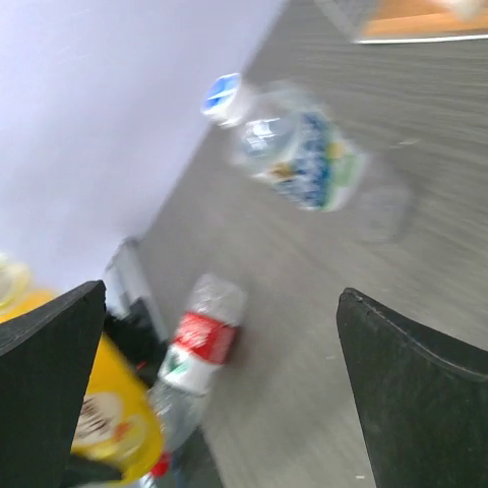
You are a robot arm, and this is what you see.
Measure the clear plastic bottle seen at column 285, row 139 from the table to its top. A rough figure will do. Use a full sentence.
The clear plastic bottle seen at column 285, row 139 stands 20 centimeters high.
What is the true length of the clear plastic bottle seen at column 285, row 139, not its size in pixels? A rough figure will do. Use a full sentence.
In real life, the clear plastic bottle seen at column 285, row 139 is about 13 centimeters long.
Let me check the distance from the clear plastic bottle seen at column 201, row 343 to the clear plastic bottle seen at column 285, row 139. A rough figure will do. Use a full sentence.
Measured in 3D, the distance from the clear plastic bottle seen at column 201, row 343 to the clear plastic bottle seen at column 285, row 139 is 25 centimeters.
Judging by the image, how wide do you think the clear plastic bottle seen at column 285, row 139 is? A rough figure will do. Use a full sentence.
Side to side, the width of the clear plastic bottle seen at column 285, row 139 is about 7 centimeters.
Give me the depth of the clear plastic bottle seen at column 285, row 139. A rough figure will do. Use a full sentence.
The clear plastic bottle seen at column 285, row 139 lies at roughly 27 centimeters from the camera.
